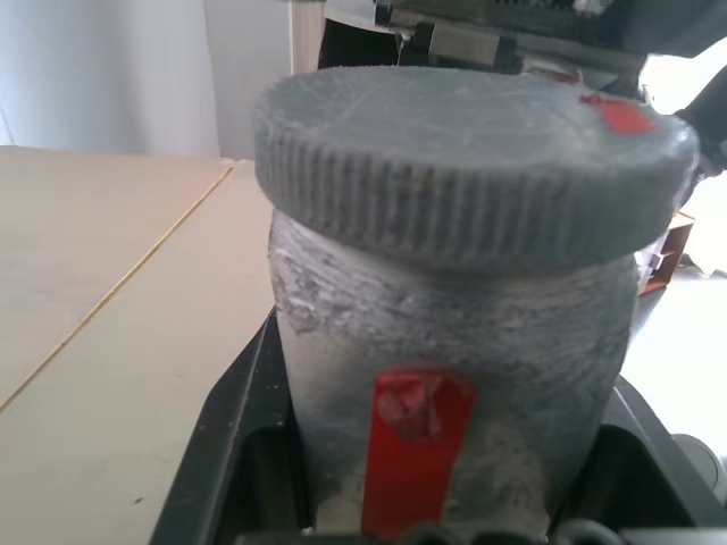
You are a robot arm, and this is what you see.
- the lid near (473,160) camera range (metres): 0.049
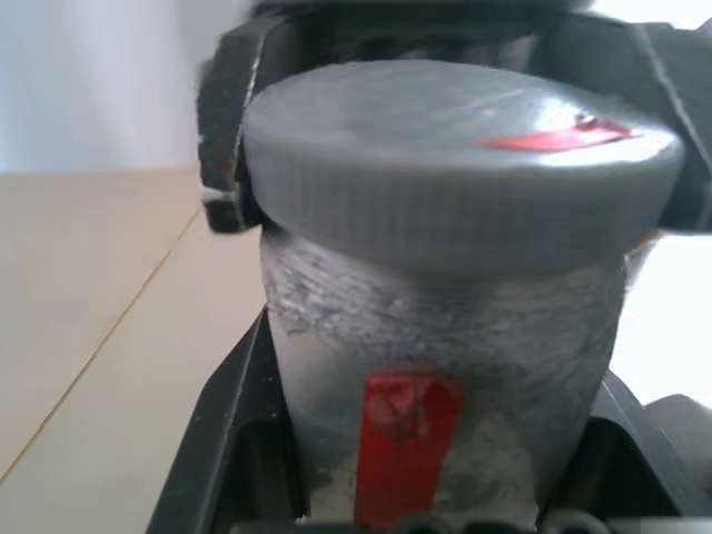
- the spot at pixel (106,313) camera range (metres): 0.387
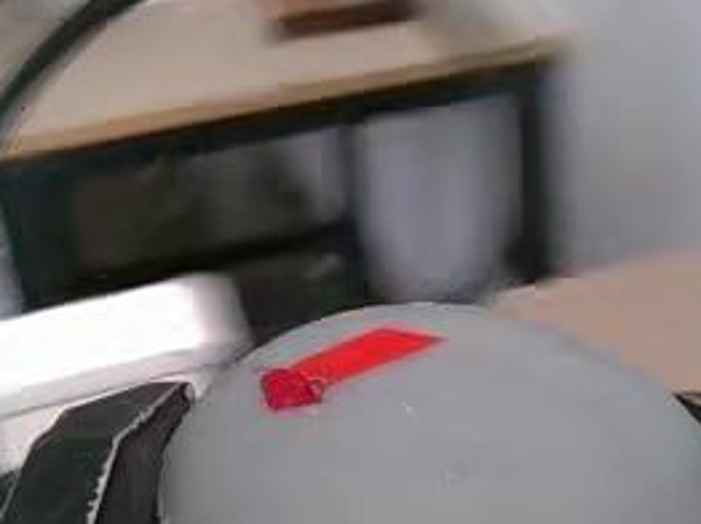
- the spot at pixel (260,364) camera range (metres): 0.097
